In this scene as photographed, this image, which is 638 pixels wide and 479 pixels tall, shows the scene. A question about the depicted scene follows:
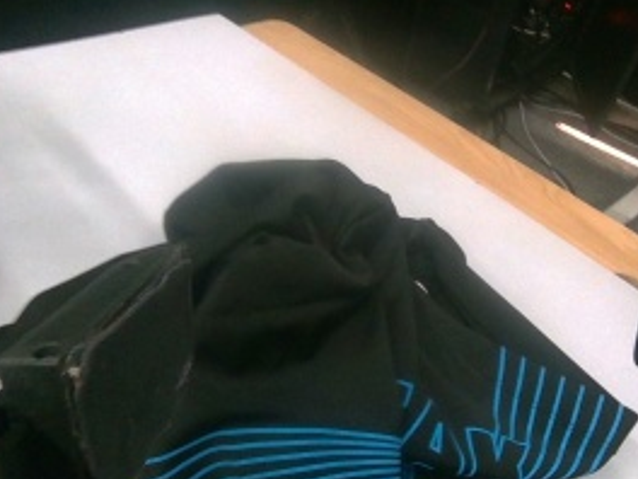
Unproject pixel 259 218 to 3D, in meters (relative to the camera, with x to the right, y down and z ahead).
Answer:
(-0.025, -0.009, 0.230)

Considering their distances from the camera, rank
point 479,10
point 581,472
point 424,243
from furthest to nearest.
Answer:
1. point 479,10
2. point 424,243
3. point 581,472

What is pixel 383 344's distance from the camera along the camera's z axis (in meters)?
0.25

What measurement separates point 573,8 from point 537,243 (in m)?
1.83

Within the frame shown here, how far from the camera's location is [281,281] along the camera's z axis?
0.735 feet

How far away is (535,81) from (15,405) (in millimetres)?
2218

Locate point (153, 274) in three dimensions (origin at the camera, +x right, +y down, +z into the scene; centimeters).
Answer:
(-2.5, 0.5, 8.3)

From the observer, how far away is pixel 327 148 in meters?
0.47

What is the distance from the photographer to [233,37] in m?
0.60

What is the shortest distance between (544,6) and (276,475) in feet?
6.56

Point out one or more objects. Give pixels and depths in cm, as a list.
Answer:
- garment (334, 318): 24.1 cm

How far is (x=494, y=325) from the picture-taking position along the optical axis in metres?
0.32

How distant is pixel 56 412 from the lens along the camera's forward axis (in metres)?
0.06

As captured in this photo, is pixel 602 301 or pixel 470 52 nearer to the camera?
pixel 602 301

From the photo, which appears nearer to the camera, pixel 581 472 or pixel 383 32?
pixel 581 472

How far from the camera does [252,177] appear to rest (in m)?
0.31

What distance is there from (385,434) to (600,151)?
6.131 feet

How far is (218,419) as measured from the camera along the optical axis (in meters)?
0.20
